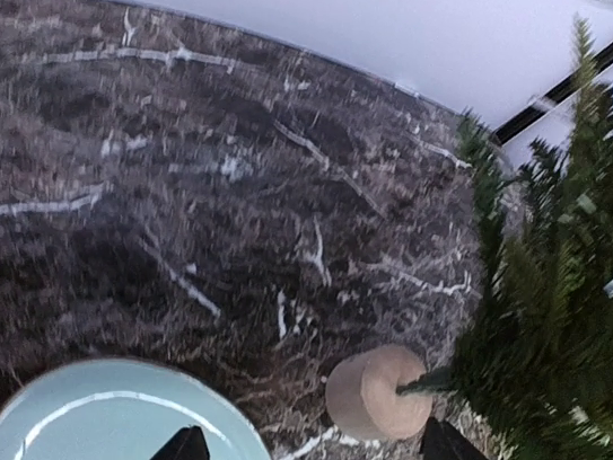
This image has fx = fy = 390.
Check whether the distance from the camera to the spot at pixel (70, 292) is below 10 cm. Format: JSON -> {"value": false}
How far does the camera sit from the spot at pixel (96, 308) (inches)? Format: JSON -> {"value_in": 9.2}
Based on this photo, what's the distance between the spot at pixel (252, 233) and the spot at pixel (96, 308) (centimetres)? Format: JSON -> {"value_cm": 14.8}
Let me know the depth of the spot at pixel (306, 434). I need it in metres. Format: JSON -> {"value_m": 0.272}
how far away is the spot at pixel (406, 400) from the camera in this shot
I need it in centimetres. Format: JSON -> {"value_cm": 27.7}
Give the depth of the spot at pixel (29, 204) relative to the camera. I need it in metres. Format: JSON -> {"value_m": 0.237}
